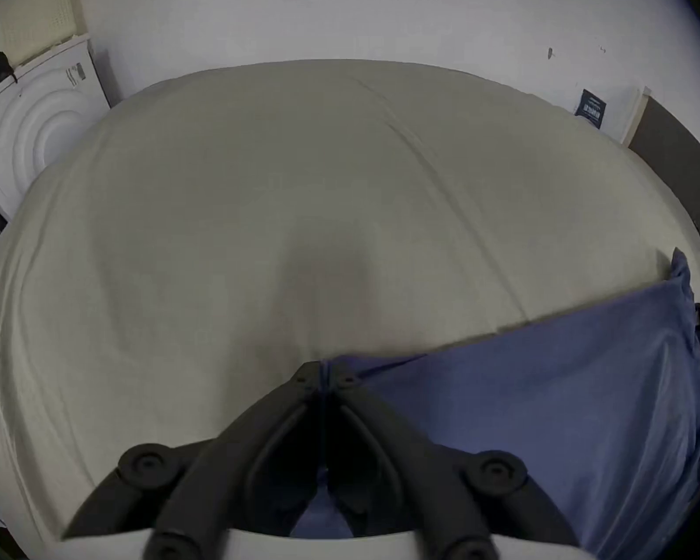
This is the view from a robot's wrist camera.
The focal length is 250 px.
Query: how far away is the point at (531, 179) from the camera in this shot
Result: 19.8 centimetres.
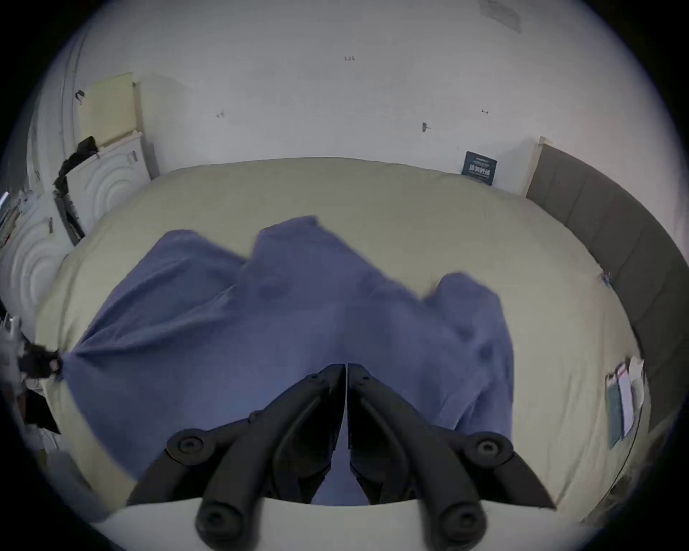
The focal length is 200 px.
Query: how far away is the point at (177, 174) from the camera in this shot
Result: 74.1 centimetres.
